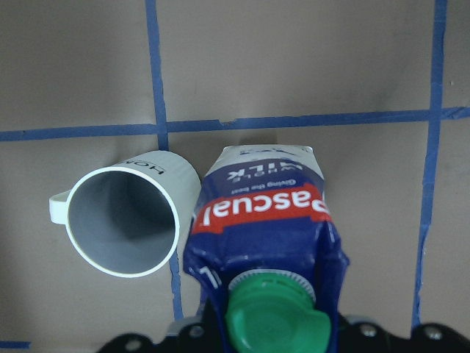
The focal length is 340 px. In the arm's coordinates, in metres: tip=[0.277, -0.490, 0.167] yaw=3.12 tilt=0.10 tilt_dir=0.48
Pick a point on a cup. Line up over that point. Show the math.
Cup: at (125, 212)
Spot straight below the gripper: (264, 208)
Offset right in the image ≈ -0.131 m
Offset up in the image ≈ 0.001 m
Image right, in the arm's axes = (cos(yaw), sin(yaw)) = (cos(3.12), sin(3.12)) = (-1.000, 0.022)
Image up, in the arm's axes = (-sin(yaw), cos(yaw)) = (-0.022, -1.000)
Move = offset right * image right + offset up * image up = -0.131 * (-1.000, 0.022) + 0.001 * (-0.022, -1.000) = (0.131, -0.004) m
New position = tip + move = (0.277, -0.490) + (0.131, -0.004) = (0.408, -0.494) m
Length of the move = sqrt(0.131^2 + (-0.004)^2) = 0.131 m
Already lined up (within 0.02 m)? 0.131 >= 0.02, so no
